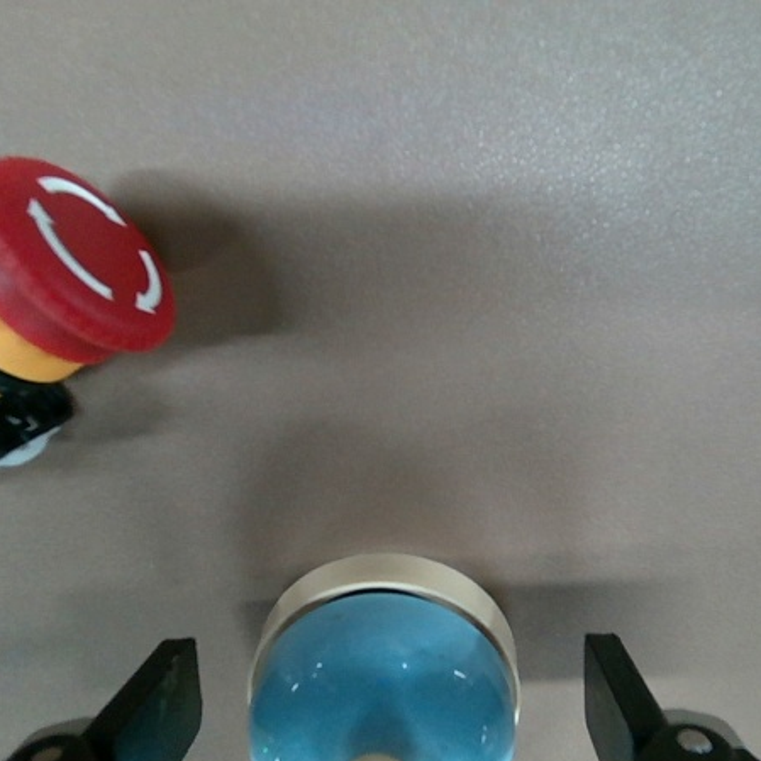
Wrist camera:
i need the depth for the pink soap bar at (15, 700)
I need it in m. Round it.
The camera can't see the pink soap bar from here.
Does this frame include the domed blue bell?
yes
